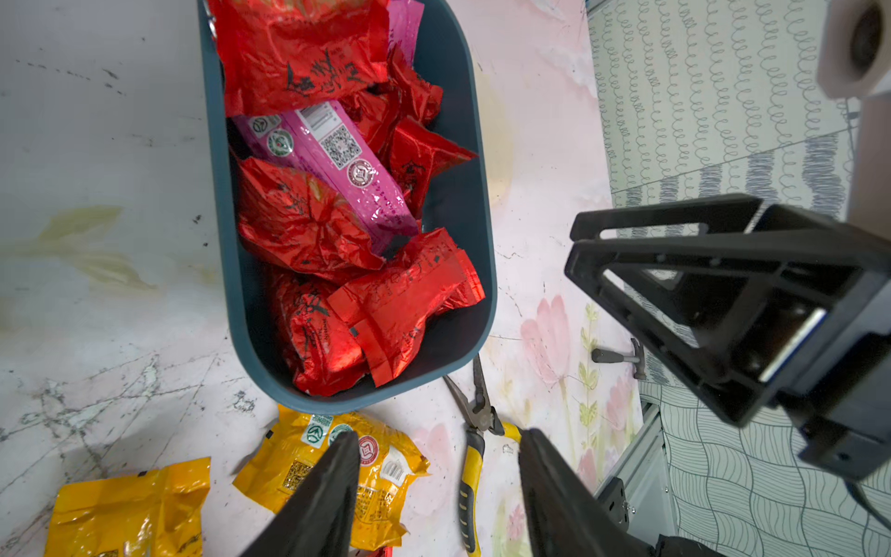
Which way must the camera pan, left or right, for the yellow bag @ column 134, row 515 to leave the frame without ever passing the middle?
Right.
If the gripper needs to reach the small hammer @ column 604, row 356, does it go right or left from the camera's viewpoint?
Right.
